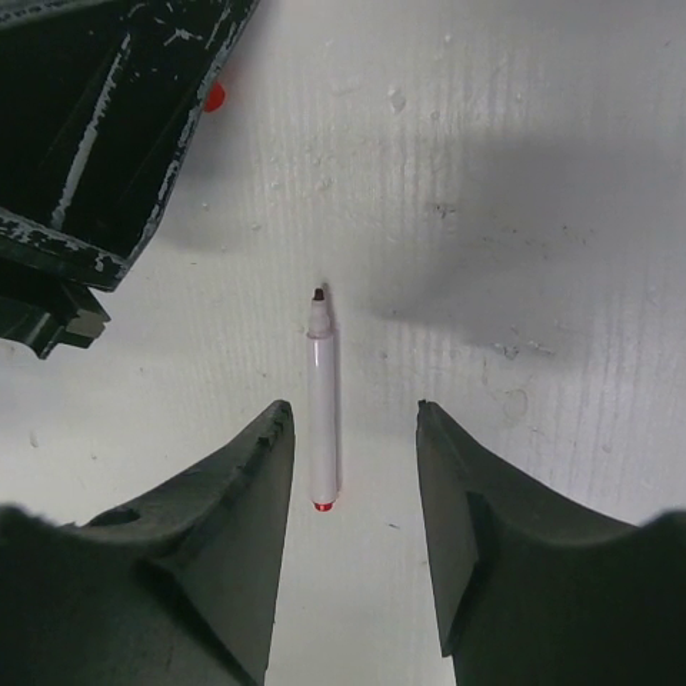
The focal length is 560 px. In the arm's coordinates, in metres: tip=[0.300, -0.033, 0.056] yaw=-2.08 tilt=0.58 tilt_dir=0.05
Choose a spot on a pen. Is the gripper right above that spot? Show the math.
Pen: at (322, 346)
Spot straight below the gripper: (394, 358)
Error right in the picture ≈ -0.025 m
Error up in the picture ≈ 0.002 m
Picture right, in the arm's axes = (cos(yaw), sin(yaw)) = (cos(-2.08), sin(-2.08)) = (-0.487, -0.873)
Picture up, in the arm's axes = (-sin(yaw), cos(yaw)) = (0.873, -0.487)
Move = error right × picture right + error up × picture up = -0.025 × (-0.487, -0.873) + 0.002 × (0.873, -0.487) = (0.014, 0.021) m
Goal = tip + move = (0.300, -0.033) + (0.014, 0.021) = (0.314, -0.012) m
Length of the move = √(0.014² + 0.021²) = 0.025 m
Lined up (within 0.02 m)? 0.025 ≥ 0.02, so no
